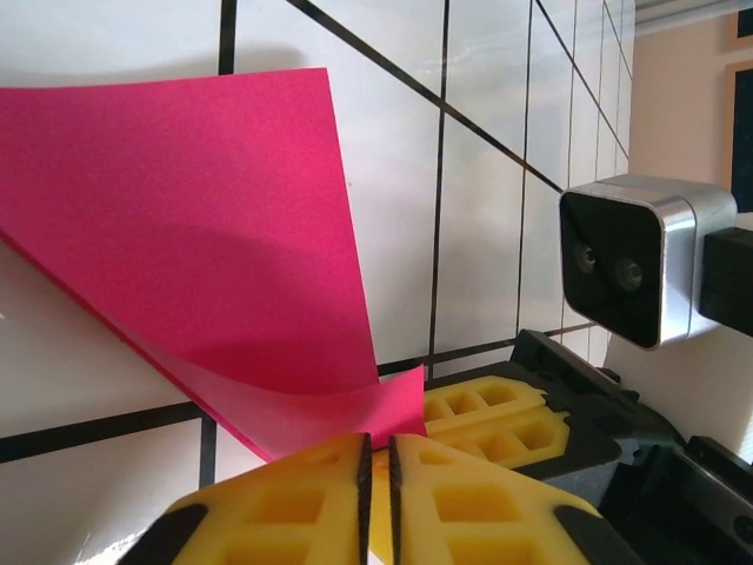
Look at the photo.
Compared with the fingertips, the paper at column 181, row 205 sits off to the side by 4 cm to the left.
Along the tool axis, the paper at column 181, row 205 sits beyond the tool tip by 2 cm.
